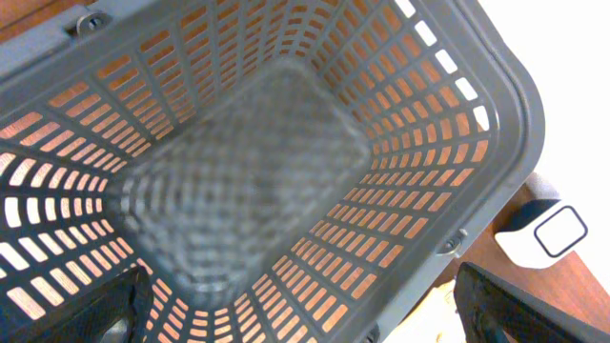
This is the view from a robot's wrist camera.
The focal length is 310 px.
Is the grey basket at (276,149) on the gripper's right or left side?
Left.
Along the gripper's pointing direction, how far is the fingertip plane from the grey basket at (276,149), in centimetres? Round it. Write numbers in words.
Thirty-seven centimetres.
